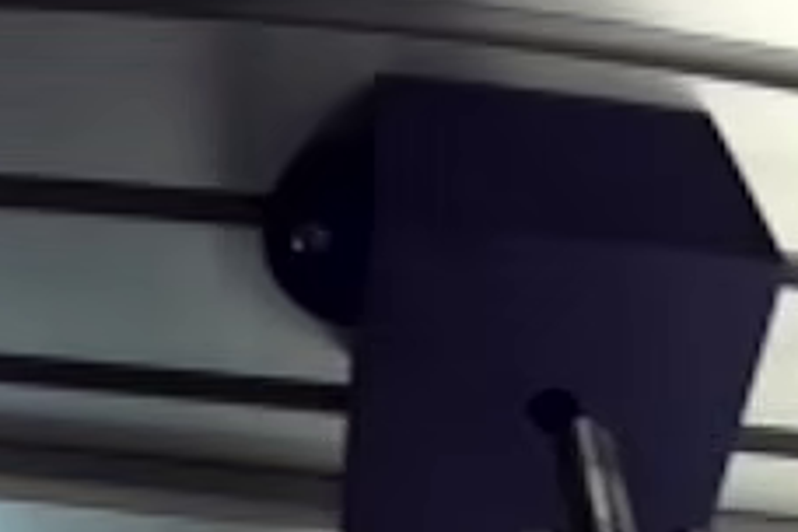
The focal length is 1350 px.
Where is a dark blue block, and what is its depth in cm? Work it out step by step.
Location: (572, 260)
Opposite edges: (362, 316), (768, 316)
Apparent size = 768 - 362 = 406 px
Actual size: about 7.4 cm
Depth = focal length * actual size / apparent size = 1350 * 7.4 / 406 = 24.6 cm
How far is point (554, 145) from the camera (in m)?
0.262
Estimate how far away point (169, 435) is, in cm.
34.4
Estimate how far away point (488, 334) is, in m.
0.241
